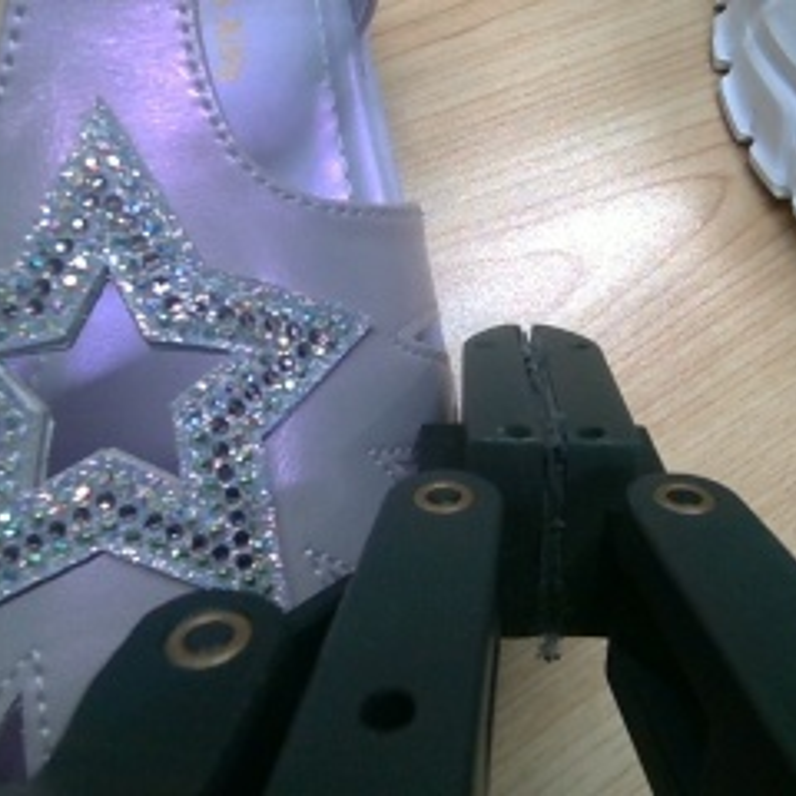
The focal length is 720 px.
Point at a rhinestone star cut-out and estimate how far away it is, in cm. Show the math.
Position in the image: (187, 522)
Edges: (97, 107), (148, 566)
Span in the image = √((148 - 97)² + (566 - 107)²) = 462 px
True span ≈ 6.0 cm
Depth = focal length × true span / span in the image = 720 × 6.0 / 462 = 9.4 cm
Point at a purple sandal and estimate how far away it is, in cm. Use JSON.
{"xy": [164, 376], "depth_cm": 9.2}
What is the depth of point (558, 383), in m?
0.092
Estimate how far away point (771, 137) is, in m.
0.144
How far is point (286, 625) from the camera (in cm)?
6.3
